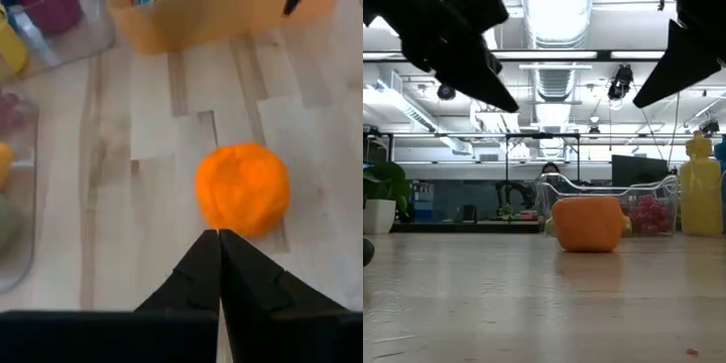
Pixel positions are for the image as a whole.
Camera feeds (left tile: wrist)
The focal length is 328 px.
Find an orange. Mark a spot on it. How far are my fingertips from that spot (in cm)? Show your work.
Where the fingertips would meet: at (219, 241), depth: about 11.0 cm
Orange: at (242, 189), depth: about 22.9 cm
Forward = object depth - fingertip depth = 22.9 - 11.0 = 11.9 cm
Right of the fingertips: about 2.7 cm
Down from the fingertips: about -1.6 cm
Straight-line distance = sqrt(forward^2 + right^2 + down^2) = sqrt(11.9^2 + 2.7^2 + (-1.6)^2) = 12.3 cm
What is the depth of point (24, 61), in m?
0.426
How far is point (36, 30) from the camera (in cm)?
45.1
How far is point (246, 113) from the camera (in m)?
0.324
